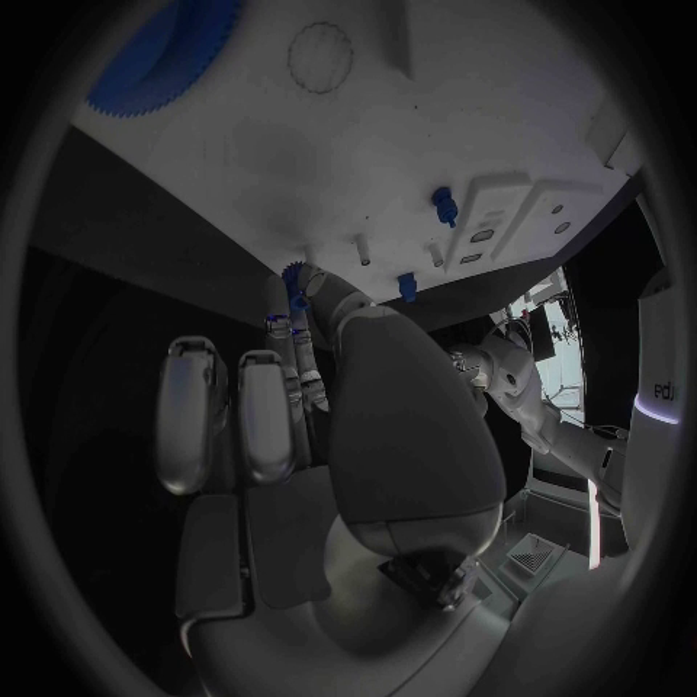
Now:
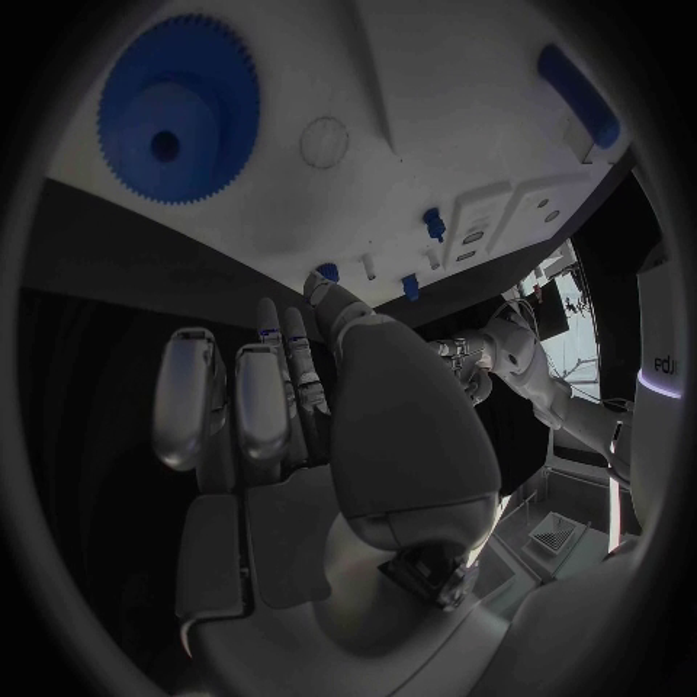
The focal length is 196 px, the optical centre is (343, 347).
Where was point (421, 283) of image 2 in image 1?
[419, 286]
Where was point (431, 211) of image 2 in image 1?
[443, 190]
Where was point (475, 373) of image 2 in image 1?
[468, 391]
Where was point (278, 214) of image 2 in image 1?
[253, 153]
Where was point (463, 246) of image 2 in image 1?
[471, 244]
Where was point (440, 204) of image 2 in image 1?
[453, 183]
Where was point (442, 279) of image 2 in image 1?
[441, 285]
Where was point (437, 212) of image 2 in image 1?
[449, 193]
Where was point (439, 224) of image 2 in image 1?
[451, 205]
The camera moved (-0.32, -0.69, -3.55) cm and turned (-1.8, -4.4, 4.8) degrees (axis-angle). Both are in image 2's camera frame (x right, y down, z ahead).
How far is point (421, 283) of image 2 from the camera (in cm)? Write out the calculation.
Same point in image 1: (419, 286)
Lens distortion: too large to triangulate
Depth by eye ≈ 29.7 cm
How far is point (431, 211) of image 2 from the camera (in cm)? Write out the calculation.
Same point in image 1: (443, 190)
Lens distortion: too large to triangulate
Depth by eye ≈ 13.5 cm
